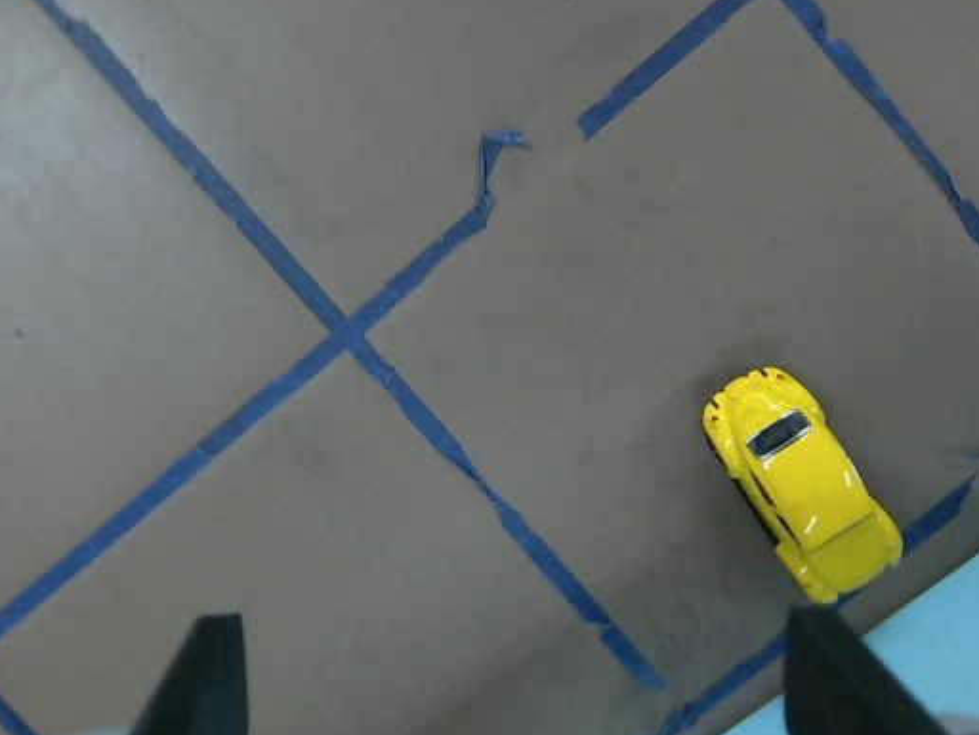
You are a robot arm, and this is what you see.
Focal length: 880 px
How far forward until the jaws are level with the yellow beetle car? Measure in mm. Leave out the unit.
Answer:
201
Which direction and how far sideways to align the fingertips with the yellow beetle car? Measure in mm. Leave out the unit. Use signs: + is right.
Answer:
122
